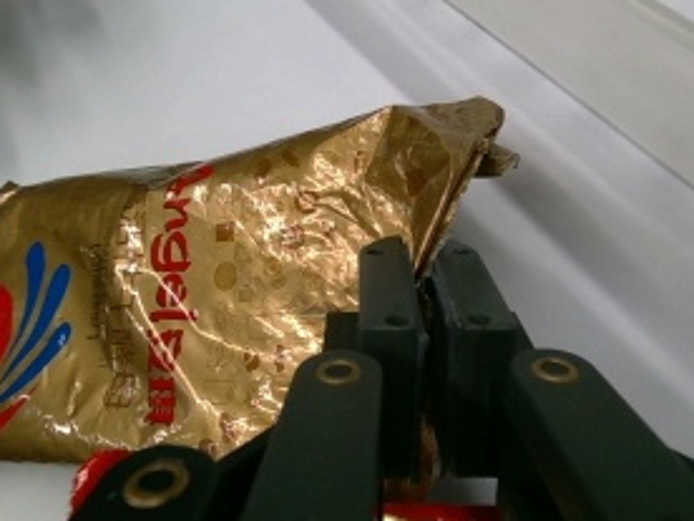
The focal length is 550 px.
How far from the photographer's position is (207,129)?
19.7cm

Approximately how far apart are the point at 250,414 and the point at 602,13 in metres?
0.14

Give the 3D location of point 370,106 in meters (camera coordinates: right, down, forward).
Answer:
(0.008, -0.049, 0.171)

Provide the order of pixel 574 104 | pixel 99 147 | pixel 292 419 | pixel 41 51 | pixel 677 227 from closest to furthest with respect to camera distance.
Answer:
1. pixel 292 419
2. pixel 677 227
3. pixel 574 104
4. pixel 99 147
5. pixel 41 51

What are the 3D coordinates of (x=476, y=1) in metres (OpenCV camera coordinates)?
(0.040, -0.080, 0.165)

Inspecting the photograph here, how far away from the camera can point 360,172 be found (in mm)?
111

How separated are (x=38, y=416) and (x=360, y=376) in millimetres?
105

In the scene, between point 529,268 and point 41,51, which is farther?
point 41,51

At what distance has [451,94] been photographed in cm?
16.1

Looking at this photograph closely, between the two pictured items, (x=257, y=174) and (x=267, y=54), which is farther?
(x=267, y=54)

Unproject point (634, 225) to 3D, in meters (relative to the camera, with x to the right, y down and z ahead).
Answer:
(0.068, -0.008, 0.125)

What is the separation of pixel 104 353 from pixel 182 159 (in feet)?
0.28

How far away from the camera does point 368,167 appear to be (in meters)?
0.11

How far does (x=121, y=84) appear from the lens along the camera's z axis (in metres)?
0.23

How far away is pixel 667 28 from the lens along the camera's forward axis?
141mm

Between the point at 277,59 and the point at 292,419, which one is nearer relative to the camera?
the point at 292,419

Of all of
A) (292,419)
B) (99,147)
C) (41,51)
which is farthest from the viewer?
(41,51)

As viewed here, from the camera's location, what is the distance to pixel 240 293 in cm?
12.8

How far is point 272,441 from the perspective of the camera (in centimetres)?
5.9

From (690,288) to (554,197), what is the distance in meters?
0.04

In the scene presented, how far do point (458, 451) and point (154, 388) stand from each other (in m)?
0.08

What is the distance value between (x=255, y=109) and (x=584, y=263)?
0.400 ft

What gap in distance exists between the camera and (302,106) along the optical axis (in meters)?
0.18
